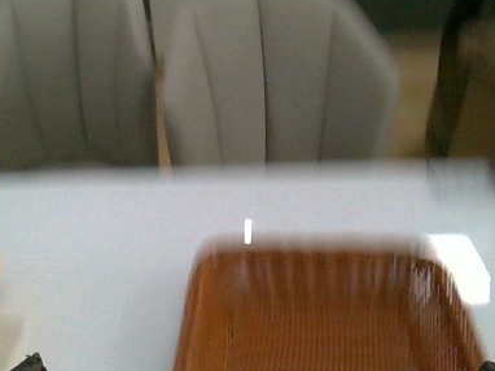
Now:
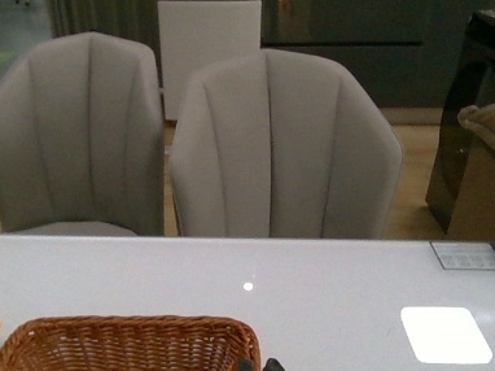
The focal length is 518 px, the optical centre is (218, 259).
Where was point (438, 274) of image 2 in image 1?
[437, 203]
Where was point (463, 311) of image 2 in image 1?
[463, 238]
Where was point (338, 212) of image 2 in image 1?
[334, 145]
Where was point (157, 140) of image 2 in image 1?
[147, 77]
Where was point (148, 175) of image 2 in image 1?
[140, 115]
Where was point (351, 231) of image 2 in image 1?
[348, 164]
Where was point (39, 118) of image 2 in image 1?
[25, 59]
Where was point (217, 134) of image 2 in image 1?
[208, 68]
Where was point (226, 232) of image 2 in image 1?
[221, 170]
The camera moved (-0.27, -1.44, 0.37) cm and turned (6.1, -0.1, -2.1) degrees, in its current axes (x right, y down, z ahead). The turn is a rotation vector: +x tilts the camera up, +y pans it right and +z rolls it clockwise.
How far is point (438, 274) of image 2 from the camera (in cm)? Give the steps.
In image 1: (437, 203)
Lens distortion: small
Corrected for the turn = (437, 203) rotated by (-6.1, 0.1, 2.1) degrees = (438, 266)
Disparity in y = 266 - 274 = -8 px, too small to triangulate
Estimated depth ≈ 73.6 cm
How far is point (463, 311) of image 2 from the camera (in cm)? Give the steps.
In image 1: (463, 238)
Lens distortion: small
Corrected for the turn = (463, 238) rotated by (-6.1, 0.1, 2.1) degrees = (464, 302)
Disparity in y = 302 - 311 = -9 px, too small to triangulate
Estimated depth ≈ 67.0 cm
